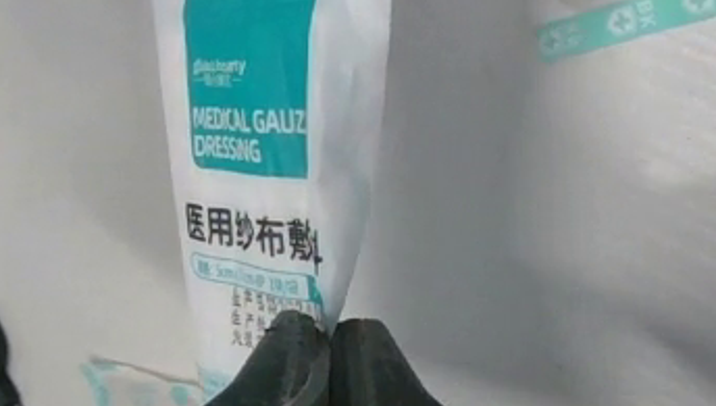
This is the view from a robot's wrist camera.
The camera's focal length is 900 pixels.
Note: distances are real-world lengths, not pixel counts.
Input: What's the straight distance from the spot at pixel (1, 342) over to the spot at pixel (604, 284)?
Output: The straight-line distance between the spot at pixel (1, 342) and the spot at pixel (604, 284) is 298mm.
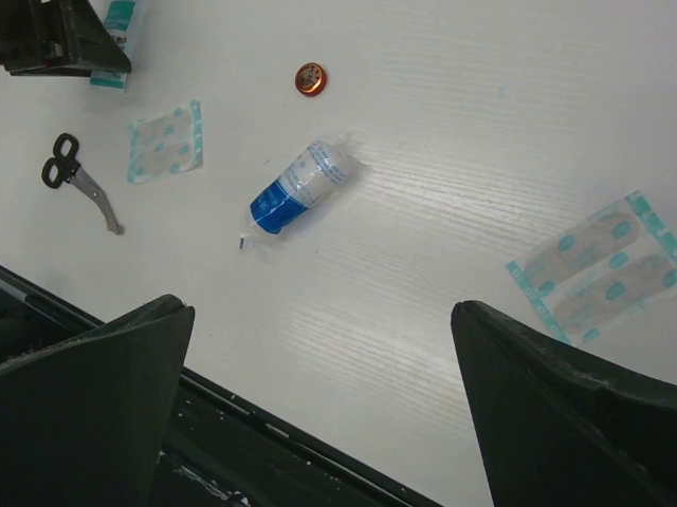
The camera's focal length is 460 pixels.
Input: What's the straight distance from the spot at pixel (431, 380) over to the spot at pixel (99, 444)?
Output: The straight-line distance between the spot at pixel (431, 380) and the spot at pixel (99, 444) is 259mm.
